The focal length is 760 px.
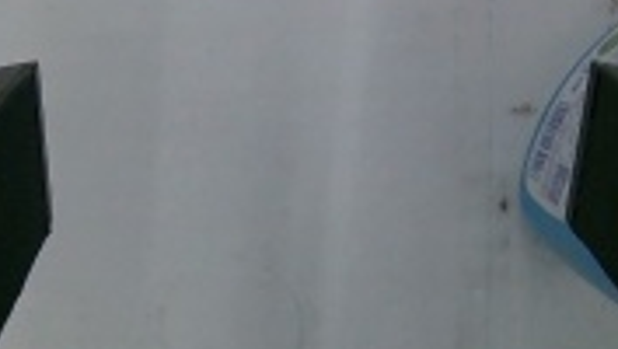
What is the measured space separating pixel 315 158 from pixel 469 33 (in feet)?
0.213

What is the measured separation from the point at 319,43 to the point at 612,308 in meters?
0.128

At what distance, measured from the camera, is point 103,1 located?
25.2cm

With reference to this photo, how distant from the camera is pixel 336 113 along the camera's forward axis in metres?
0.254

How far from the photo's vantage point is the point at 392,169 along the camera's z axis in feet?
0.841

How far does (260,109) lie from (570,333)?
0.125m

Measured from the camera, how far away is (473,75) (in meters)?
0.251

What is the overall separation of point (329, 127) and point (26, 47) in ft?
0.360

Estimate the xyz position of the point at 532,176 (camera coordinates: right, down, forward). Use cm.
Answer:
(6.9, 0.0, 24.4)

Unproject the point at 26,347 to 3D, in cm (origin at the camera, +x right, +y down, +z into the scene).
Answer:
(-10.2, 6.2, 27.2)

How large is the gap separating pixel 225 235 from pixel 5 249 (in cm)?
17.3

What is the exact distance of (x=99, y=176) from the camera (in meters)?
0.261

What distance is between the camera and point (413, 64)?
0.251m

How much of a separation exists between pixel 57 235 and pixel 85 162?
0.028 meters

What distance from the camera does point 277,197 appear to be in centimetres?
25.9

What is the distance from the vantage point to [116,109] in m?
0.258

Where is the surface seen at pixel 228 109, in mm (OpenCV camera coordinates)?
(-28, -22, 256)

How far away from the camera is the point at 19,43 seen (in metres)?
0.256
